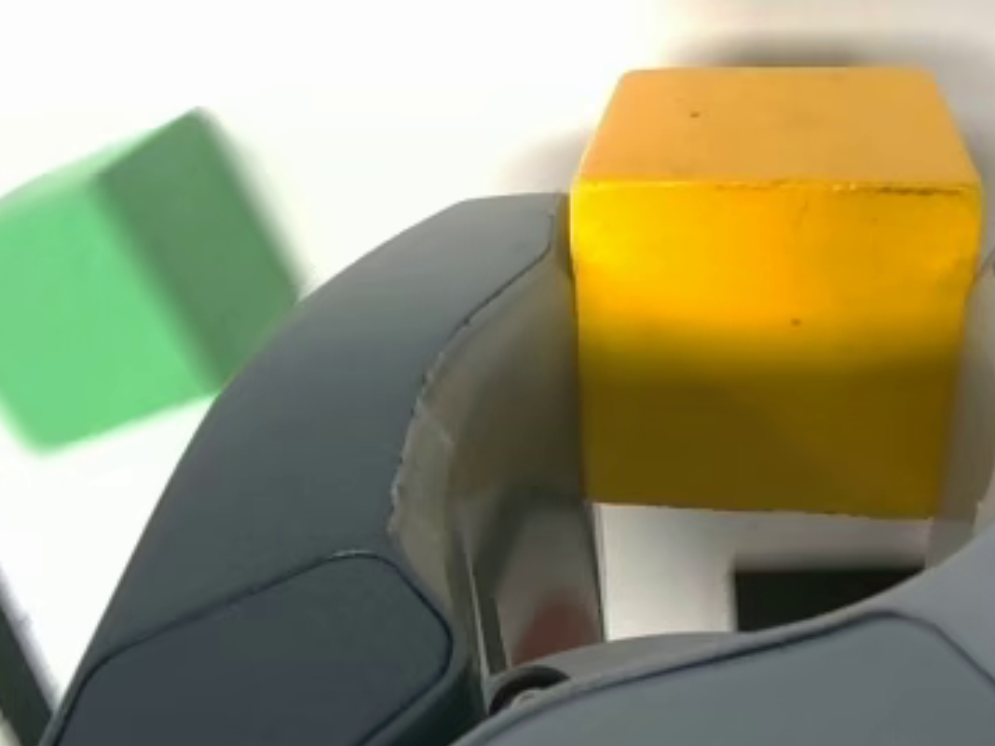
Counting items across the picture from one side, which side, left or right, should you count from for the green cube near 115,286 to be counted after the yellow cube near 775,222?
right

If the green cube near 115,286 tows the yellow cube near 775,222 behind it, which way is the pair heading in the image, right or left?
left

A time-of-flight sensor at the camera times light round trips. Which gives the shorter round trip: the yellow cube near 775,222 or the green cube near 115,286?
the yellow cube

